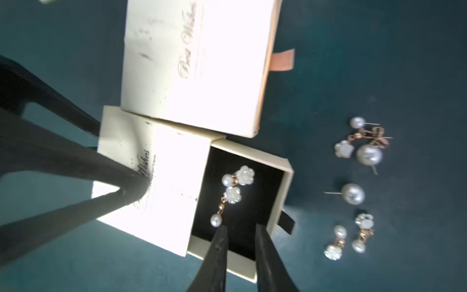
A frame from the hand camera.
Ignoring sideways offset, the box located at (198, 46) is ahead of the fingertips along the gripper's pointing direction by 0.05 m.
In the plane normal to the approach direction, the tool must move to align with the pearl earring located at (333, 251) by 0.08 m right and 0.04 m down.
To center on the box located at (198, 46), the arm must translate left.
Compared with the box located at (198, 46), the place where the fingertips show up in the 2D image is lower.
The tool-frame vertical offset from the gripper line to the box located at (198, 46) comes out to 0.09 m up.
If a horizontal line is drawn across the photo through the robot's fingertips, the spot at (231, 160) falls above it.
